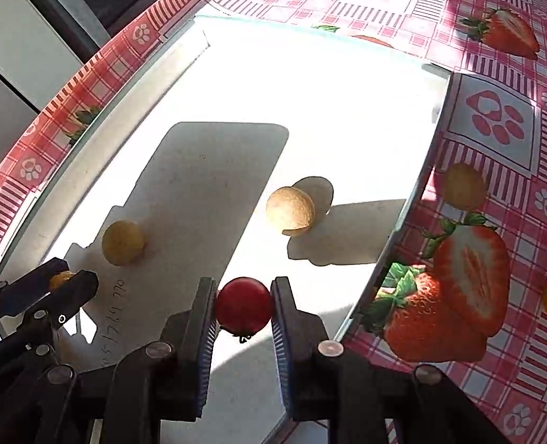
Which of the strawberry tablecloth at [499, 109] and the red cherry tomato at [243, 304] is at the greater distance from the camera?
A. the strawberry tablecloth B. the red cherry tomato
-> A. the strawberry tablecloth
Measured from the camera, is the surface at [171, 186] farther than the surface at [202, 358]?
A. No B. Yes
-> B. Yes
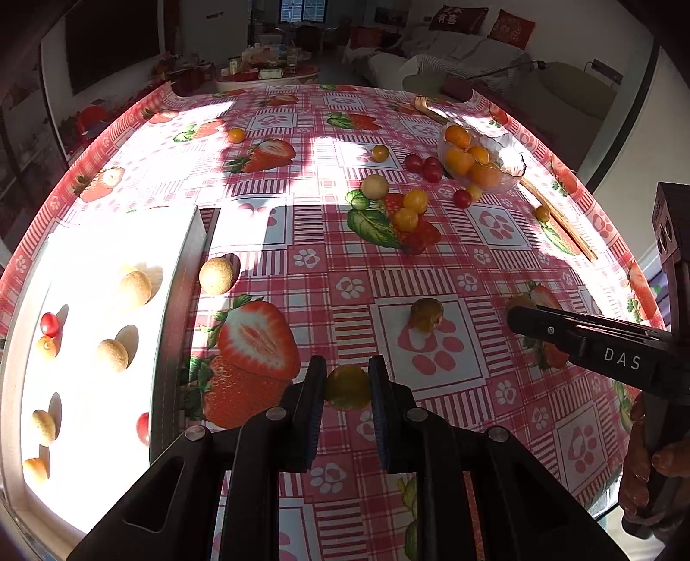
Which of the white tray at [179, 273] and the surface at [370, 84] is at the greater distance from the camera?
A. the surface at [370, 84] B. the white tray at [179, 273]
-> A. the surface at [370, 84]
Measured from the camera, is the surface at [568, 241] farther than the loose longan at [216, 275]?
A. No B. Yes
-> B. Yes
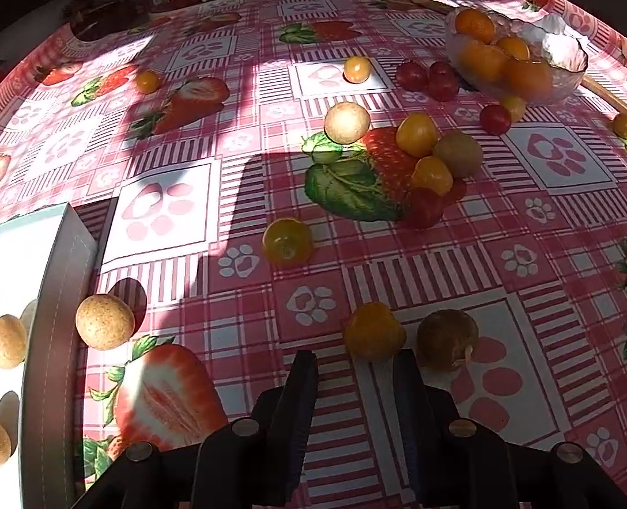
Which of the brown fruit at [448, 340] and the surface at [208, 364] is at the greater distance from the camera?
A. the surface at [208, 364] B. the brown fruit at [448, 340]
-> A. the surface at [208, 364]
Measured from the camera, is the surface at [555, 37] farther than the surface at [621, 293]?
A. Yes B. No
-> A. Yes
